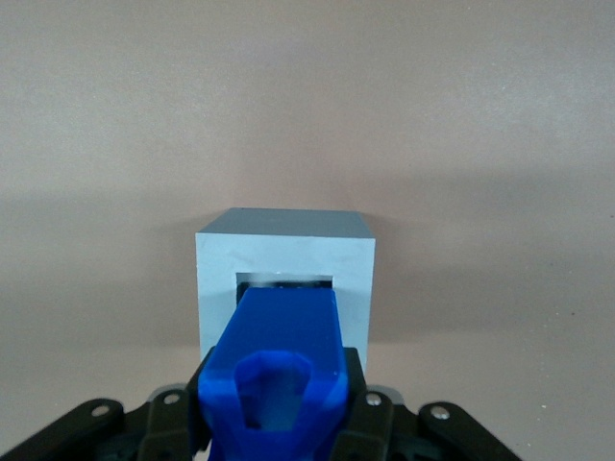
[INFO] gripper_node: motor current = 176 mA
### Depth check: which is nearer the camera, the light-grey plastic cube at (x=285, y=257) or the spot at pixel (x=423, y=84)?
the light-grey plastic cube at (x=285, y=257)

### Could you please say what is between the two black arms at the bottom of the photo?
A bright-blue piece.

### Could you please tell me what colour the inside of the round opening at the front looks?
Dark, but the opening is rectangular, not round.

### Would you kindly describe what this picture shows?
A pale blue-grey boxy object with an opening in its front stands against a plain beige-grey background, with a bright-blue piece and black gripper parts in front of it.

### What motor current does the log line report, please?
176 mA

